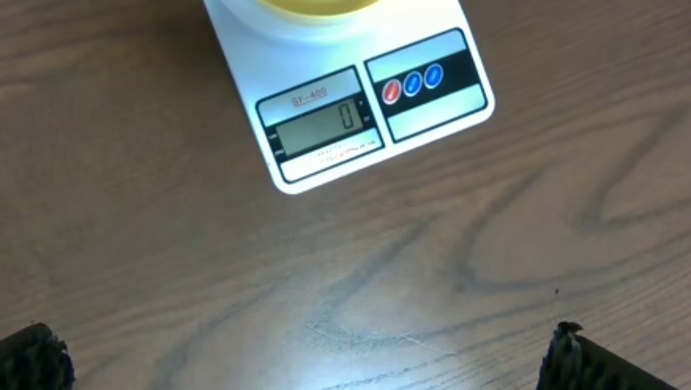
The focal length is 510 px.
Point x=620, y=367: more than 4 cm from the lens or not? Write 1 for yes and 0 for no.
1

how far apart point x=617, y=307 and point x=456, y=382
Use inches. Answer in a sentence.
Measured point to point, point x=617, y=307 and point x=456, y=382 are 4.7 in apart.

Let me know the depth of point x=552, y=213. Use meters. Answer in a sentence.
The distance from the camera to point x=552, y=213 is 0.351 m.

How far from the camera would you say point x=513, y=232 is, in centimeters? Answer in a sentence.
Point x=513, y=232 lies at roughly 34.7 cm from the camera.

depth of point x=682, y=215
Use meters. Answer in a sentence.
Along the camera's viewing axis, point x=682, y=215 is 0.360 m out.

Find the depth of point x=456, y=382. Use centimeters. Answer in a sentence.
Seen from the camera, point x=456, y=382 lies at a depth of 33.7 cm.

